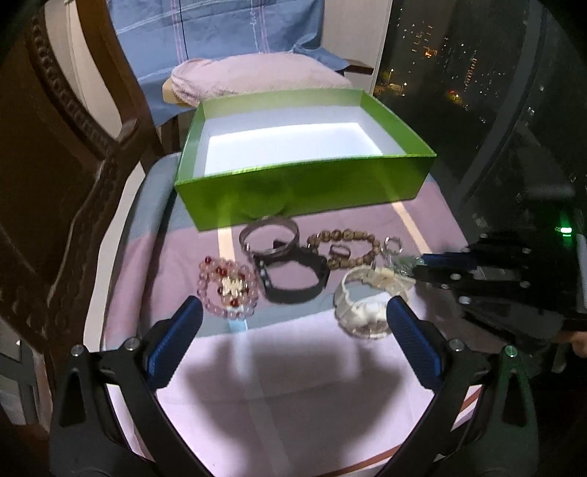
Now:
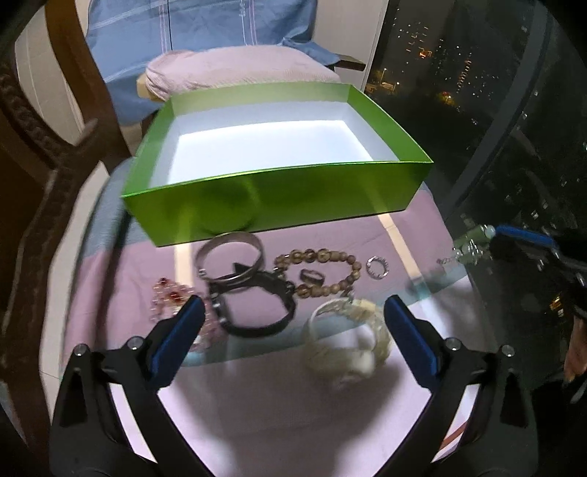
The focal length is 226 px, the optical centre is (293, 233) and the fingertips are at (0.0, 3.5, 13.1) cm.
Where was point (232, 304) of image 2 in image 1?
[274, 275]
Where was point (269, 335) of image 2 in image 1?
[305, 301]
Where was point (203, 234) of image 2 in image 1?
[242, 219]
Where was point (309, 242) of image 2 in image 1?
[335, 224]
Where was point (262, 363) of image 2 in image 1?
[299, 325]
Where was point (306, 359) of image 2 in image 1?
[338, 319]
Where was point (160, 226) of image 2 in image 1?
[204, 212]
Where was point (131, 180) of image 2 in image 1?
[181, 171]
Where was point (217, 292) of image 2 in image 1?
[262, 262]
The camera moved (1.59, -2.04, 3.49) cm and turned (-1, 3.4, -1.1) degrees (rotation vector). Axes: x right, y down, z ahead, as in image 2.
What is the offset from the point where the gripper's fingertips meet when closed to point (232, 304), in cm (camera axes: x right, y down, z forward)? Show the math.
Same point in image 1: (274, 275)
Lens distortion: too large to triangulate
Depth by eye ≈ 16.6 cm
Right of the camera ≈ -4.7 cm
Down from the camera ≈ 5.6 cm
Offset = (right, down, depth) - fingertips = (-4.7, 5.6, 16.6) - (0.0, 3.5, 13.1) = (-4.7, 2.1, 3.5) cm
Would closing now pinch that exact spot? no
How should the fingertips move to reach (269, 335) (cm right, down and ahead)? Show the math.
Same point in image 1: (305, 301)
Lens distortion: too large to triangulate
Depth by eye ≈ 15.5 cm
Right of the camera ≈ -1.7 cm
Down from the camera ≈ 7.6 cm
Offset = (right, down, depth) - fingertips = (-1.7, 7.6, 15.5) - (0.0, 3.5, 13.1) = (-1.7, 4.1, 2.4) cm
Would closing now pinch that exact spot? no
